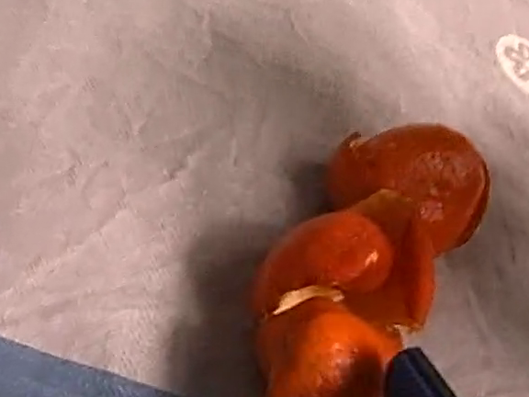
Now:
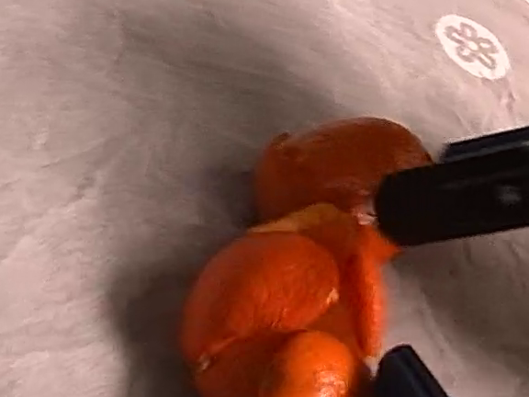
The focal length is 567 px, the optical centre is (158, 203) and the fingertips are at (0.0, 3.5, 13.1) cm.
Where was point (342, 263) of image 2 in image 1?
[398, 250]
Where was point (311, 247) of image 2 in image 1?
[370, 234]
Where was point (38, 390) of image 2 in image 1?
[129, 342]
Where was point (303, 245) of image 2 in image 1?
[362, 232]
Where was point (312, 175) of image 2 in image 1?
[379, 172]
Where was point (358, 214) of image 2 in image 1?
[418, 210]
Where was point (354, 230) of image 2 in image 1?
[412, 223]
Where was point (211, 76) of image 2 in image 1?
[291, 79]
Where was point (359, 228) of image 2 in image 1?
[417, 222]
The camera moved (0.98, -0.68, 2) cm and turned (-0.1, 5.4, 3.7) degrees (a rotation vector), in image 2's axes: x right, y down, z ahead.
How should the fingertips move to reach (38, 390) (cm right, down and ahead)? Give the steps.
Match in image 1: (129, 342)
Lens distortion: too large to triangulate
Estimated depth ~ 13.1 cm
Right of the camera ~ -2.9 cm
Down from the camera ~ 4.6 cm
Offset = (right, down, depth) - fingertips = (-2.9, 4.6, 13.1) - (0.0, 3.5, 13.1) = (-2.9, 1.1, 0.0) cm
Between the fingers? maybe
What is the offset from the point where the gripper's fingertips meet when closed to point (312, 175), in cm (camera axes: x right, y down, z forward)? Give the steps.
Match in image 1: (379, 172)
Lens distortion: too large to triangulate
Estimated depth ~ 15.3 cm
Right of the camera ~ 4.3 cm
Down from the camera ~ -0.8 cm
Offset = (right, down, depth) - fingertips = (4.3, -0.8, 15.3) - (0.0, 3.5, 13.1) = (4.3, -4.3, 2.2) cm
Between the fingers? no
